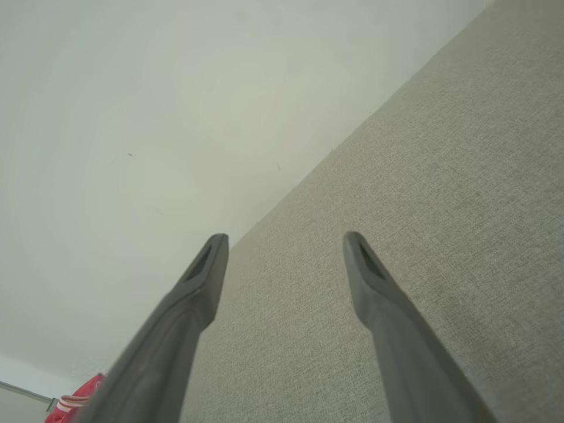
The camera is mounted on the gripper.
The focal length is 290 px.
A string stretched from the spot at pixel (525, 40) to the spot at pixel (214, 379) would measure 445 millimetres.
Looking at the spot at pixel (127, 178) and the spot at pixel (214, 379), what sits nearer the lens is the spot at pixel (214, 379).
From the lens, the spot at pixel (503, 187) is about 182 millimetres away.
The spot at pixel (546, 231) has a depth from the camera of 147 millimetres.
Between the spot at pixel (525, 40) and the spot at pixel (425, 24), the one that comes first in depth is the spot at pixel (525, 40).
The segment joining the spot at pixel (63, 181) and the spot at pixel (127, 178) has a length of 149 millimetres.
